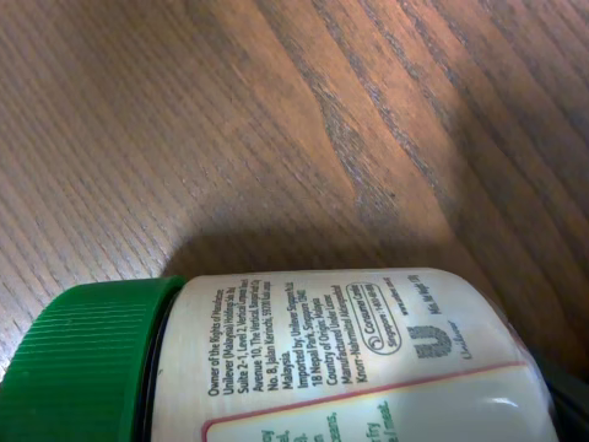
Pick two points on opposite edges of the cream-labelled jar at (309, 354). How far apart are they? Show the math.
Physical size ≈ 8.5 cm
Endpoints: (15, 354), (529, 354)
Apparent size = 529 − 15 = 514 px
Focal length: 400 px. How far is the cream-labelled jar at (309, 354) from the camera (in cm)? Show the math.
Distance = focal length × physical size / apparent size = 400 × 8.5 / 514 = 6.6 cm
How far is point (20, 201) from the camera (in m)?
0.12
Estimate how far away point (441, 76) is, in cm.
12.3
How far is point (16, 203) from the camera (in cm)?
12.5
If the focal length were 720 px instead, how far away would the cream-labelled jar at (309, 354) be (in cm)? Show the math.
Distance = focal length × physical size / apparent size = 720 × 8.5 / 514 = 11.9 cm
